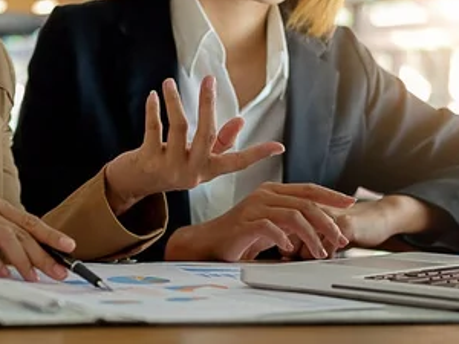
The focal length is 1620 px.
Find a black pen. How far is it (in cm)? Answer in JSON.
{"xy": [78, 268], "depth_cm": 139.5}
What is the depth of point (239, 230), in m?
1.757
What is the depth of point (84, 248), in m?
1.658
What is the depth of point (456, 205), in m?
1.991
